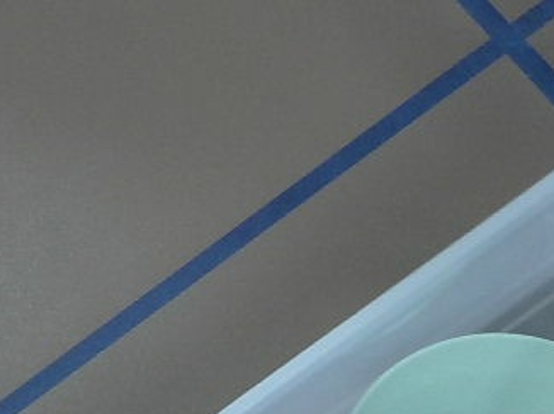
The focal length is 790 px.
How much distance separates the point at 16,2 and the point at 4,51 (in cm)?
2.9

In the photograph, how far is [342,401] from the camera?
0.312 m

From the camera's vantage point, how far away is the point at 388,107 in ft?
1.135

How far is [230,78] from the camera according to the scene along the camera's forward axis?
0.374 meters

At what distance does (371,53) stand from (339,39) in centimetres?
1.7

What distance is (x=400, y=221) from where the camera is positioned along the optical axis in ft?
1.085

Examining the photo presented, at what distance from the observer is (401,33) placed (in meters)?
0.354

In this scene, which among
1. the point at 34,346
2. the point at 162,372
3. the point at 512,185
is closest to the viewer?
the point at 512,185

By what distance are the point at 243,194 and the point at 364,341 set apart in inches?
5.36

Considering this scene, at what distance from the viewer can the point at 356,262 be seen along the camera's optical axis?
1.088 ft

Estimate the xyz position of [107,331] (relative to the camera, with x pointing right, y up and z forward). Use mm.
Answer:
(-76, -56, 357)

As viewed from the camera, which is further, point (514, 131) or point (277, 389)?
point (514, 131)

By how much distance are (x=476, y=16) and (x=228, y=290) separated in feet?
0.533

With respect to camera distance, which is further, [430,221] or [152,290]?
[152,290]

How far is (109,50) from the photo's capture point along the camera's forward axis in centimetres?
39.9

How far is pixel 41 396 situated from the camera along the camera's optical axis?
1.177 feet

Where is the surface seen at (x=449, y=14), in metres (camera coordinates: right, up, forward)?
(0.077, 0.086, 0.349)

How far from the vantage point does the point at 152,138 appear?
37.8cm

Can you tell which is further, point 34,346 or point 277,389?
point 34,346

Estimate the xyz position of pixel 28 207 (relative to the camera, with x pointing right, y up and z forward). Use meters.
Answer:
(-0.122, 0.000, 0.388)

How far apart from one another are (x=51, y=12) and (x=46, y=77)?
3.7 cm

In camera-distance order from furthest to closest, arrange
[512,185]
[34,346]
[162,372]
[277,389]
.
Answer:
[34,346] → [162,372] → [512,185] → [277,389]

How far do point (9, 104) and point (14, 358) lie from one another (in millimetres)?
131
